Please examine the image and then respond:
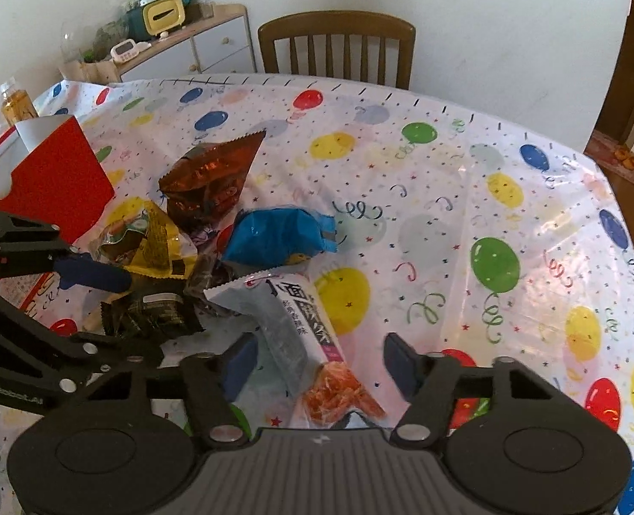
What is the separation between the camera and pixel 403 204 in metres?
0.25

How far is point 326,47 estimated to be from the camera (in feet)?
2.62

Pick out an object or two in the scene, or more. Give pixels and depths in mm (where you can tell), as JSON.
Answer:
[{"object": "silver noodle packet", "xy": [297, 319], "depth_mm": 142}, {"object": "balloon-print tablecloth", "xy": [451, 191], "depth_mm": 260}, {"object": "bottle", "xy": [18, 105]}, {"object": "red box", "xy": [54, 178], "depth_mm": 217}, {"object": "wooden chair", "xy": [336, 23], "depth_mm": 714}]

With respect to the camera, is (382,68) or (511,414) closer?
(511,414)

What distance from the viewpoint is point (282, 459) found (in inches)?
1.91

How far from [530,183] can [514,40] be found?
0.76 meters

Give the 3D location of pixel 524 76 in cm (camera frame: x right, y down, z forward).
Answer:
(63.0, -55.5, 70.6)

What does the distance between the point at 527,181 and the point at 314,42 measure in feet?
2.61

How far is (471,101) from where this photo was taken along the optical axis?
2.832 feet

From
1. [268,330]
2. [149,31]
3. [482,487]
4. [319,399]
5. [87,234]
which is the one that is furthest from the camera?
[149,31]

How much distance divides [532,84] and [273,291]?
1.04 metres

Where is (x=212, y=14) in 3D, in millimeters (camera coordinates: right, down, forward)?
(-395, -922, 904)

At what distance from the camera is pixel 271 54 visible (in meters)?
0.79

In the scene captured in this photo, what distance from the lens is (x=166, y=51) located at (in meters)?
0.68

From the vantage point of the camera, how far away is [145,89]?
48.5 centimetres

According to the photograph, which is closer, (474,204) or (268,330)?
(268,330)

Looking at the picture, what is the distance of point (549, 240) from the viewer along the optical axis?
0.22 m

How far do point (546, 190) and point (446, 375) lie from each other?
0.925ft
